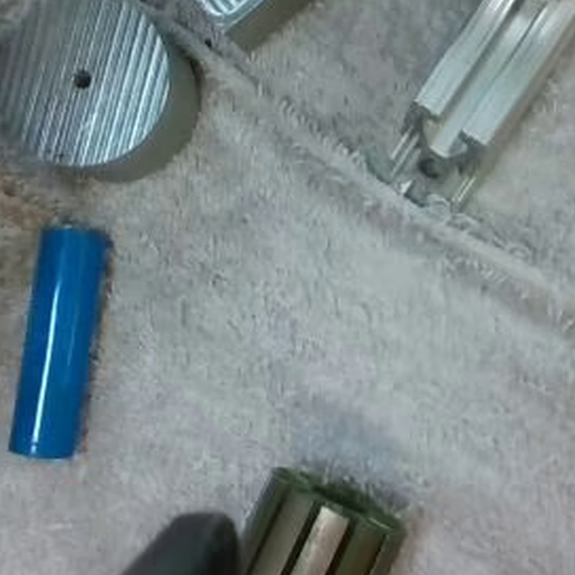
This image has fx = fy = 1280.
Question: what is distance of the blue cylinder near x=62, y=318 to the camera
Use metres. Return JSON.
Answer: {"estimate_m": 0.36}

Question: I'd like the real length of the blue cylinder near x=62, y=318, please. Use metres. Return JSON.
Answer: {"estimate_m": 0.06}

Question: Does the blue cylinder near x=62, y=318 fit in 0.035 m of space side to side? Return JSON.
Answer: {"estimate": true}

